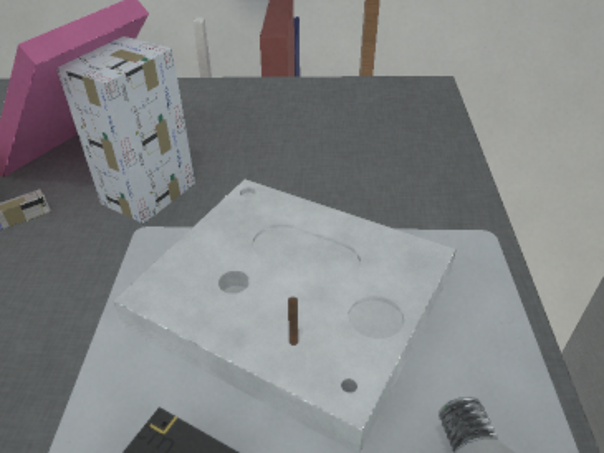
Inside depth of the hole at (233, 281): 16 millimeters
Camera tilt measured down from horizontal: 41°
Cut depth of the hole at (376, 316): 5 millimeters
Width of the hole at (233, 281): 23 millimeters
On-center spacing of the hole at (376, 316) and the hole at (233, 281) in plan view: 105 millimeters
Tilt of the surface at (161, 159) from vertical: 0°
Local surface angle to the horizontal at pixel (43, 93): 48°
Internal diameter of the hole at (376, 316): 37 millimeters
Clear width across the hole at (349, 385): 10 millimeters
